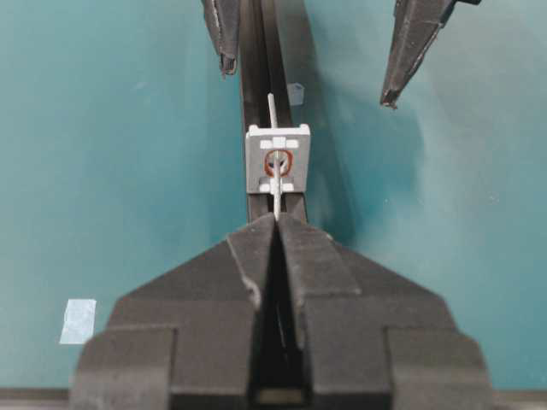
(1) Estimate the real-world distance between the surface at (538, 66) and the surface at (513, 307). I need it in cm. Just the number.
Solution: 16.7
(2) For the surface at (455, 240) and the surface at (538, 66), whose distance to the camera is larger?
Solution: surface at (538, 66)
(3) Say the depth of the surface at (514, 21). I need it in cm. Just the number.
Solution: 33.9
(4) Depth check: is the surface at (513, 307) in front of the surface at (34, 366) from the camera's point of view?
Solution: No.
(5) Who is nearer to the camera, the surface at (299, 146) or the surface at (433, 76)?
Solution: surface at (299, 146)
